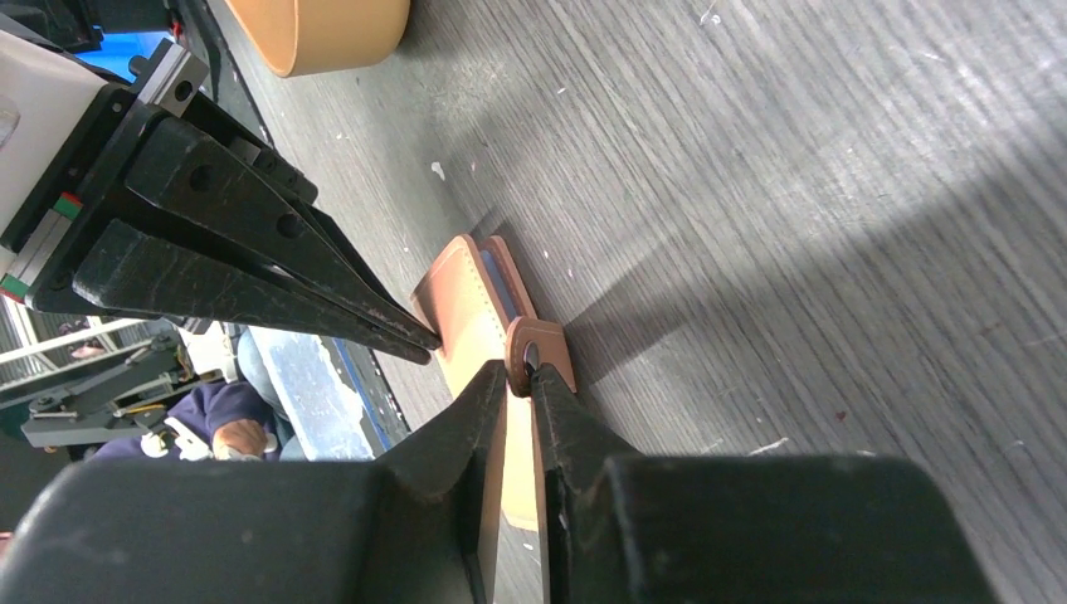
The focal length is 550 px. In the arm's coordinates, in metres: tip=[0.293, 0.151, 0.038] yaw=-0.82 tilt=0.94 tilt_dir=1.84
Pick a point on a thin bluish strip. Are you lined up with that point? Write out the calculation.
Thin bluish strip: at (498, 281)
Going straight down, the gripper lands at: (599, 335)
Offset right in the image ≈ -0.040 m
Offset up in the image ≈ 0.006 m
Image right, in the arm's axes = (cos(yaw), sin(yaw)) = (cos(-0.82), sin(-0.82)) = (0.682, -0.731)
Image up, in the arm's axes = (-sin(yaw), cos(yaw)) = (0.731, 0.682)
Move = offset right × image right + offset up × image up = -0.040 × (0.682, -0.731) + 0.006 × (0.731, 0.682) = (-0.023, 0.033) m
New position = tip + move = (0.293, 0.151) + (-0.023, 0.033) = (0.270, 0.184) m
Distance to move = √((-0.023)² + 0.033²) = 0.040 m
Lined up (within 0.02 m)? 0.040 ≥ 0.02, so no
